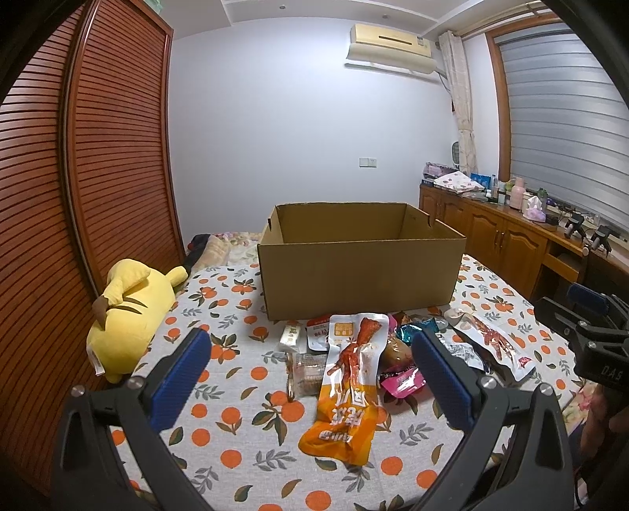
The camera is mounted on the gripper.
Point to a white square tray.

I don't see any white square tray in this image.

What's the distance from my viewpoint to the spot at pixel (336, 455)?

about 16.4 cm

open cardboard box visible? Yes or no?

yes

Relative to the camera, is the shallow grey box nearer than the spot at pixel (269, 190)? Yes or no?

I'd need a view that shows the shallow grey box, and this one doesn't.

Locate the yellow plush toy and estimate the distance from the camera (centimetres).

(125, 318), 40.6 cm

